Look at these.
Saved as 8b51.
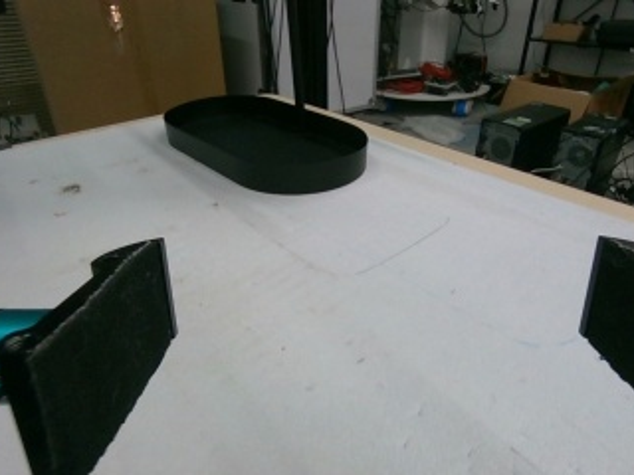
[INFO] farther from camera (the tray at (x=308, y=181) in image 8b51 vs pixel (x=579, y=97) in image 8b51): pixel (x=579, y=97) in image 8b51
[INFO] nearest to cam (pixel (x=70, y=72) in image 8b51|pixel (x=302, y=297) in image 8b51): pixel (x=302, y=297) in image 8b51
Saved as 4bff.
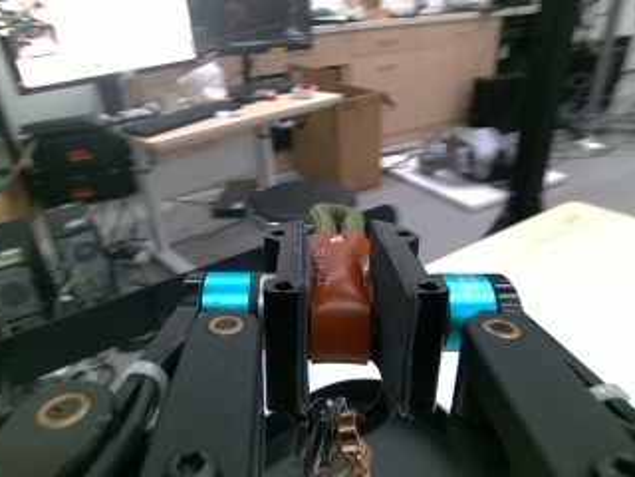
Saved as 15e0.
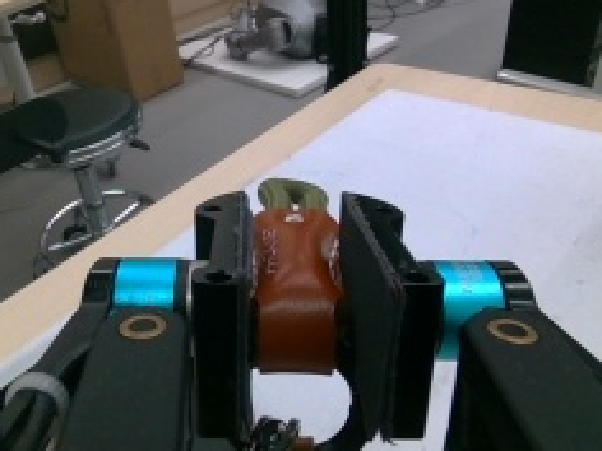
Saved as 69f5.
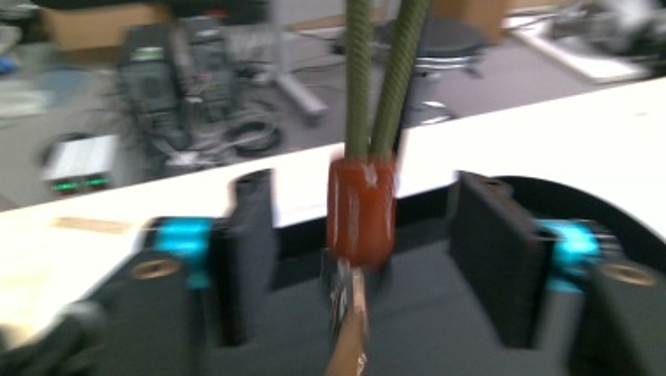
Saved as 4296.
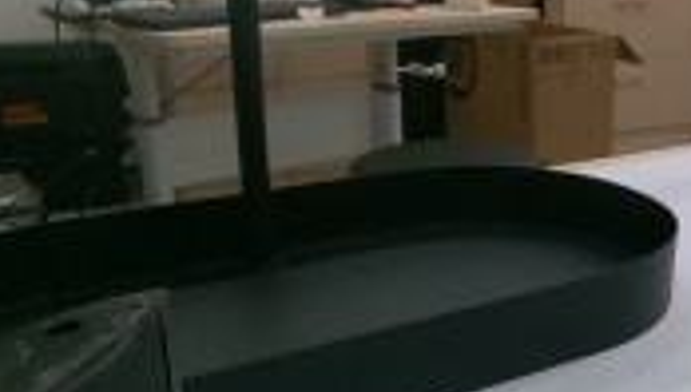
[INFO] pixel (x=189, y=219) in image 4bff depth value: 226 cm
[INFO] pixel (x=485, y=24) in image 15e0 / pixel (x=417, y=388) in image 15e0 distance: 303 cm
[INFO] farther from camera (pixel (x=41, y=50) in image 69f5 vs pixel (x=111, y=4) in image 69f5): pixel (x=41, y=50) in image 69f5
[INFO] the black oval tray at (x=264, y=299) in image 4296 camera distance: 36 cm
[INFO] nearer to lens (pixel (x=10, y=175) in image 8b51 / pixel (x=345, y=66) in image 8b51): pixel (x=10, y=175) in image 8b51
